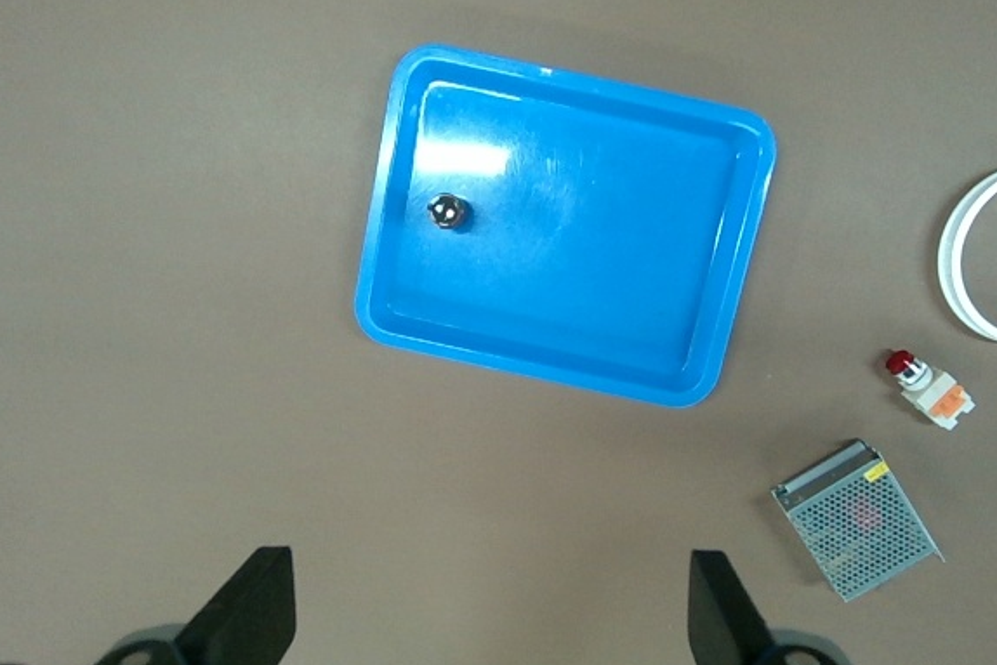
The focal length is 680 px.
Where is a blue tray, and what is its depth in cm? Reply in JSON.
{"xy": [591, 266], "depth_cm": 62.0}
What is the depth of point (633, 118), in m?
0.595
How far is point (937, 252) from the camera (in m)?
0.609
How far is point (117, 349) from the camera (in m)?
0.648
